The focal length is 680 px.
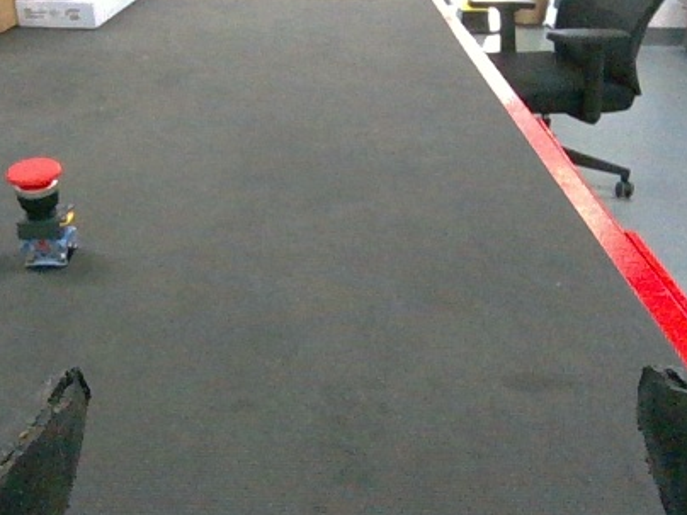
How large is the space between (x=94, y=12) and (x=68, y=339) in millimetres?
840

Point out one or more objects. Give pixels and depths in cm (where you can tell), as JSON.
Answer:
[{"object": "red strip", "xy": [669, 315], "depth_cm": 50.0}, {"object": "office chair", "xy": [592, 9]}]

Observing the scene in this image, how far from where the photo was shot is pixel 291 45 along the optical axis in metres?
1.06

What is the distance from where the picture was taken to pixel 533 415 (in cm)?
40.0

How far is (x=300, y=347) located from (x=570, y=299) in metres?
0.20

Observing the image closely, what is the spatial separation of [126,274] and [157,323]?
0.07 m

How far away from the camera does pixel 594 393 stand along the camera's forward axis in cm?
41.9

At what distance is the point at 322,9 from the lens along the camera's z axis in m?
1.27

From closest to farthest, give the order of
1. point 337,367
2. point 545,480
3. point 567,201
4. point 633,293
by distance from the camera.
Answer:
point 545,480 → point 337,367 → point 633,293 → point 567,201

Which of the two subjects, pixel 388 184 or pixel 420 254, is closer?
pixel 420 254

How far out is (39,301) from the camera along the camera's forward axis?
1.525ft

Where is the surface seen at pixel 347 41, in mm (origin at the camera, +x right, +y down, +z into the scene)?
(6, -343, 1081)

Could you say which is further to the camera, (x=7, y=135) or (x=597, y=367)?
(x=7, y=135)

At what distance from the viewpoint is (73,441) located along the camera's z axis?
9.3 centimetres

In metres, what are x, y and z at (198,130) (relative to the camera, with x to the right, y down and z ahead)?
(-0.164, -0.144, 0.762)

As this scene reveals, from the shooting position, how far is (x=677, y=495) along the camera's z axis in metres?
0.10

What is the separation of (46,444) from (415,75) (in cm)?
92.4

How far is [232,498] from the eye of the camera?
1.109 ft
